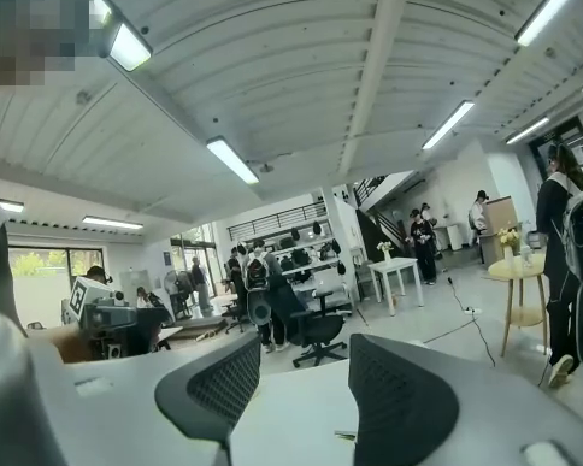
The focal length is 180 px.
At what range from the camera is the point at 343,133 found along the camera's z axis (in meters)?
2.530

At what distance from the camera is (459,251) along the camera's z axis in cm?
345.4

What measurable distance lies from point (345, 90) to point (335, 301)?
9.394ft

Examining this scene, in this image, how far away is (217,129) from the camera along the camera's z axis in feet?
6.260

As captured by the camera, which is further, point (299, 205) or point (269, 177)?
point (299, 205)

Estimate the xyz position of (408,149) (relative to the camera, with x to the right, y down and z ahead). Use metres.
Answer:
(2.436, -1.789, 3.241)

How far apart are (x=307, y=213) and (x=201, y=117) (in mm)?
3632

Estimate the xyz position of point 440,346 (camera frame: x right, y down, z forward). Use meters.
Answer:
(1.438, 1.090, 1.254)

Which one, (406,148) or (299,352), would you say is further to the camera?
(406,148)

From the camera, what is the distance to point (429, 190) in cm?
409.2

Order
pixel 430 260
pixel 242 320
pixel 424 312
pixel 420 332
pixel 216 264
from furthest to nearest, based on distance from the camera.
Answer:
pixel 216 264 > pixel 242 320 > pixel 430 260 > pixel 424 312 > pixel 420 332

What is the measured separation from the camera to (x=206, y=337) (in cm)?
334.8

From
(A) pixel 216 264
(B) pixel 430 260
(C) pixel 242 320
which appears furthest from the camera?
(A) pixel 216 264

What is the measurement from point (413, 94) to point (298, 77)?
1.552 meters

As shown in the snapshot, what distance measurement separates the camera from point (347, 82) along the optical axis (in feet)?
5.214

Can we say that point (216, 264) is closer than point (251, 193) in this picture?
No

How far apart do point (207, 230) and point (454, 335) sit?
5581mm

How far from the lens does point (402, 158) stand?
3.642 metres

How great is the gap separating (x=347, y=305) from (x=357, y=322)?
648mm

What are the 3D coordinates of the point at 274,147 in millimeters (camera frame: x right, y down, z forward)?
(-264, -1258, 2565)

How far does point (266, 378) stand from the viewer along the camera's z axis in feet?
2.002

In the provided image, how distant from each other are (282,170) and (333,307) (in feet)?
8.612

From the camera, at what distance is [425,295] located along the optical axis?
2.494m
